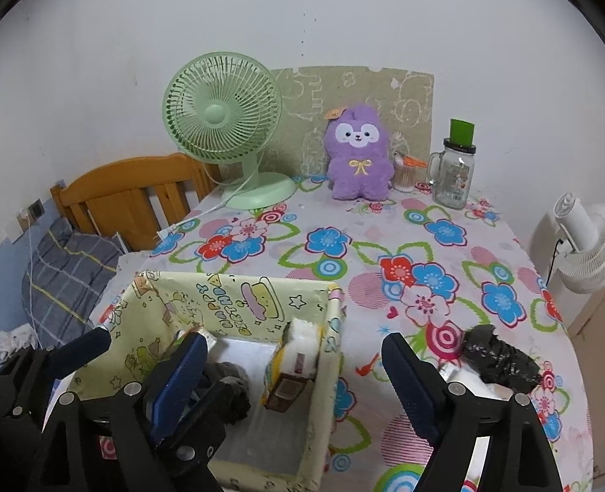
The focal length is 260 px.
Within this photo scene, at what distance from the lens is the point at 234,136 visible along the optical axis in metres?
0.401

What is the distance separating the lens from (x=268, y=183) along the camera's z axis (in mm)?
572

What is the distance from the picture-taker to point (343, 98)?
0.523 metres

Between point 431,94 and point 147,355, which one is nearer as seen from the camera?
point 147,355

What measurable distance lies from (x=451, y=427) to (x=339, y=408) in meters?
0.176

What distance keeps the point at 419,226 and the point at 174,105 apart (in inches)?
19.31

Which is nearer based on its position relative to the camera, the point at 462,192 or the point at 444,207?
the point at 462,192

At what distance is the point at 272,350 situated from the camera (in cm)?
23.9

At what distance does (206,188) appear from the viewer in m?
0.666

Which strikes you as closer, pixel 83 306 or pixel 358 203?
pixel 358 203

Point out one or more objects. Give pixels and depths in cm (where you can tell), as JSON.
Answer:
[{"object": "purple plush", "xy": [358, 158], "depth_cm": 48.2}, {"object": "white fan", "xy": [590, 249]}, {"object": "yellow cartoon-print box", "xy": [229, 303], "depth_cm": 21.9}, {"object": "green lid", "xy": [461, 132], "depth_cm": 39.4}, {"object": "yellow cartoon tissue pack", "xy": [292, 369], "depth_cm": 14.1}]

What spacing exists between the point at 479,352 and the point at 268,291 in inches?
8.47

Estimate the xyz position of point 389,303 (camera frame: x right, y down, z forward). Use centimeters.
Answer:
(10.6, 6.9, 29.2)

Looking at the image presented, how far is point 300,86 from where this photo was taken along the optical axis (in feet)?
1.708

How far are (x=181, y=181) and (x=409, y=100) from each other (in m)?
0.667

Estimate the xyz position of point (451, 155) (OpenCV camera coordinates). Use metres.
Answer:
(0.297, -0.187, 0.427)

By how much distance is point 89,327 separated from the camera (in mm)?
578

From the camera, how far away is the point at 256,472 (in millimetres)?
100
